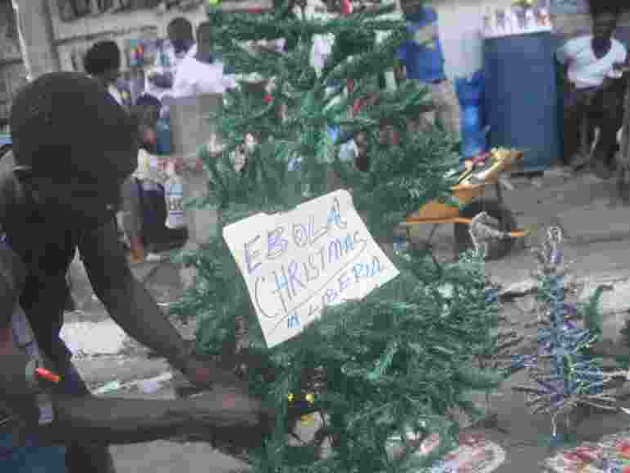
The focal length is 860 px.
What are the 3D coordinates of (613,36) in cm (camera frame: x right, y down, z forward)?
(298, -200, 854)

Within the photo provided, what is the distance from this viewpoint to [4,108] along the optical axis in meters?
9.84

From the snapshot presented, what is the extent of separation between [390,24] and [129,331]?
41.5 inches

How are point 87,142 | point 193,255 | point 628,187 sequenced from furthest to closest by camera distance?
1. point 628,187
2. point 193,255
3. point 87,142

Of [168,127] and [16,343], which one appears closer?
[16,343]

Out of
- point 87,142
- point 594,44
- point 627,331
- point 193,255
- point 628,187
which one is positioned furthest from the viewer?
point 594,44

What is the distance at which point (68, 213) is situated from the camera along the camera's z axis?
187 cm

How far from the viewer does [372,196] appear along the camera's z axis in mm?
1994

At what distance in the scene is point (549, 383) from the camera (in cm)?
348

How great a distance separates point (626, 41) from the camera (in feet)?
28.4

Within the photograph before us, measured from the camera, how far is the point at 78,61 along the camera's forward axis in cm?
864

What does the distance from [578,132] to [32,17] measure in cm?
533

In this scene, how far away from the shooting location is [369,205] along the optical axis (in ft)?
6.60

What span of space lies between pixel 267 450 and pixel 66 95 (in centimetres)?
86

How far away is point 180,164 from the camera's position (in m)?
5.17

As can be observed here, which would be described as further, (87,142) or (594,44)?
(594,44)

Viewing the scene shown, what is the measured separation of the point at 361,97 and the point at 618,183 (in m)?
5.74

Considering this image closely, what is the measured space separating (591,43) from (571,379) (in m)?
5.56

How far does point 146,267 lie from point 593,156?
4.54m

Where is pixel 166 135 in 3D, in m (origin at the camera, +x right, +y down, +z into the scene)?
(-1.31, -0.89, 7.65)

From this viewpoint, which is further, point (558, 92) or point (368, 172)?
point (558, 92)

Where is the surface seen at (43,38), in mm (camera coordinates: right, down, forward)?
(-2018, -1471, 6469)

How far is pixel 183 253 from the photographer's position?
2.05 meters
